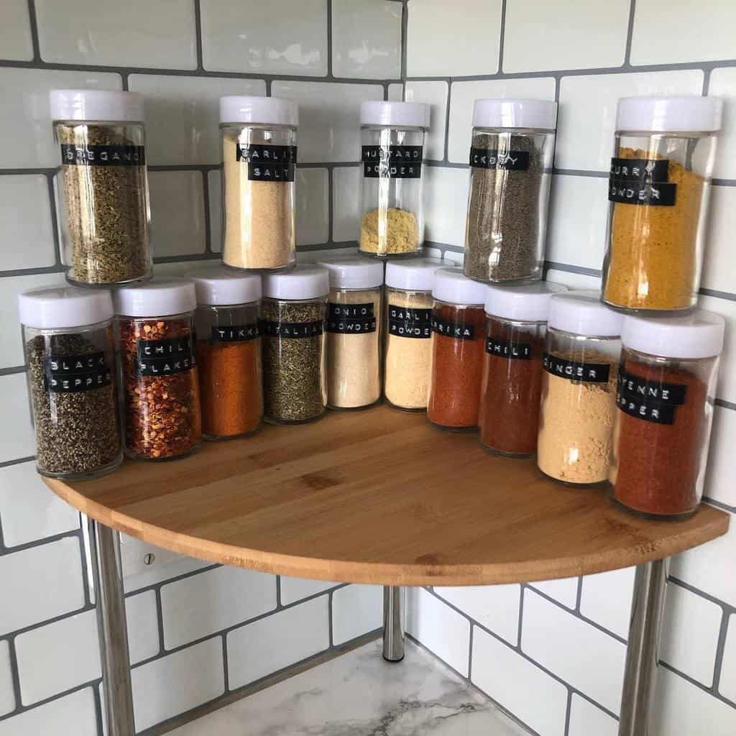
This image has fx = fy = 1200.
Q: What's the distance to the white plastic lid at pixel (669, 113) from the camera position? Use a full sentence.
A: From the viewpoint of this photo, the white plastic lid at pixel (669, 113) is 22.3in away.
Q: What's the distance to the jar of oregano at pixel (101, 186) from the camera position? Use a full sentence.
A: From the viewpoint of this photo, the jar of oregano at pixel (101, 186) is 24.1in away.
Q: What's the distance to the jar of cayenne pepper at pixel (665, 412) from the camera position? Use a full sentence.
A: From the viewpoint of this photo, the jar of cayenne pepper at pixel (665, 412) is 22.6in away.
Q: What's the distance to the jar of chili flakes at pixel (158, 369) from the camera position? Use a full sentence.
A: From the viewpoint of this photo, the jar of chili flakes at pixel (158, 369) is 24.7in away.
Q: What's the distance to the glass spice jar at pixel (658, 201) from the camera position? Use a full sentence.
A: From the viewpoint of this photo, the glass spice jar at pixel (658, 201) is 22.7in away.
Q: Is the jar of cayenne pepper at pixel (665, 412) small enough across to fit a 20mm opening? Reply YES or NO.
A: NO
